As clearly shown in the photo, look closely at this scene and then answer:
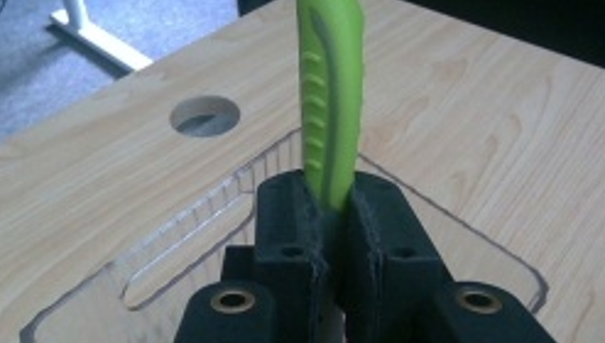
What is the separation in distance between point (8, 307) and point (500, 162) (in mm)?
300

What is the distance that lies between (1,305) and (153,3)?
173.2 centimetres

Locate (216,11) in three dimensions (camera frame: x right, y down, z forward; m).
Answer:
(-0.290, -0.534, 1.797)

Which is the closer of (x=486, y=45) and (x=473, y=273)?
(x=473, y=273)

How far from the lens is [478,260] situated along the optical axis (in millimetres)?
160

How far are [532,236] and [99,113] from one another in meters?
0.296

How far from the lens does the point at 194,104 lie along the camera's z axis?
0.392 meters

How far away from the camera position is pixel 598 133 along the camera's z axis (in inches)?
14.81

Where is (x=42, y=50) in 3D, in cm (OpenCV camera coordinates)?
(-78.1, -36.3, 157.4)

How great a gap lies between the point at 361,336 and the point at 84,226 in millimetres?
255

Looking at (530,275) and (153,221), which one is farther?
(153,221)

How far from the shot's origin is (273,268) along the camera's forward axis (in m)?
0.076

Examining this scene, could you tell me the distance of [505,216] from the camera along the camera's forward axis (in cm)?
31.4

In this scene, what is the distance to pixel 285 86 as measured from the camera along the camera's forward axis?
410mm

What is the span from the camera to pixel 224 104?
1.286ft

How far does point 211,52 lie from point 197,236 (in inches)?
12.02

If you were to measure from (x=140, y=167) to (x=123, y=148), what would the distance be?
2.4 cm

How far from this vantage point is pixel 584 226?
31.1 centimetres

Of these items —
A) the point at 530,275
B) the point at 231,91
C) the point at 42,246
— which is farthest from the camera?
the point at 231,91

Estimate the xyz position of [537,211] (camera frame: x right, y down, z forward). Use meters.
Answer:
(0.137, 0.024, 0.318)

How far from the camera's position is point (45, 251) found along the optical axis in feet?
0.930

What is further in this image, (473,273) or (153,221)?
(153,221)

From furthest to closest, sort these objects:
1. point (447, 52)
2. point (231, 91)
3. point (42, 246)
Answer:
point (447, 52) > point (231, 91) > point (42, 246)
